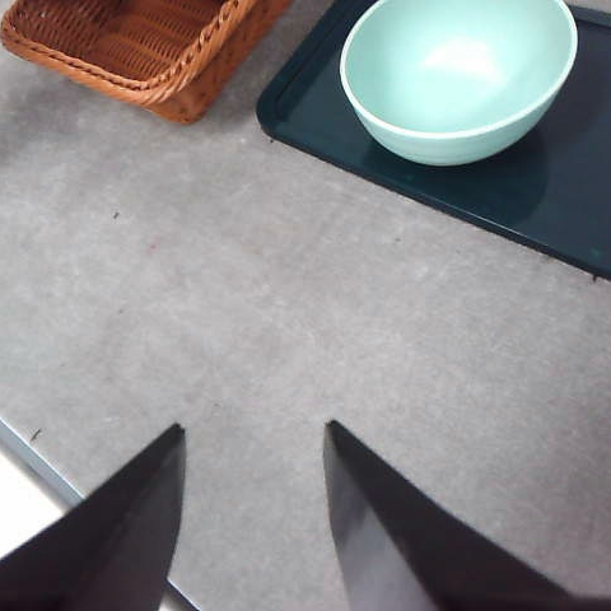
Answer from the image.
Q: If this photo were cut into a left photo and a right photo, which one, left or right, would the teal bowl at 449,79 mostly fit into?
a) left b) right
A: b
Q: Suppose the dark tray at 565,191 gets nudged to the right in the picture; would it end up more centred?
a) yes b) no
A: b
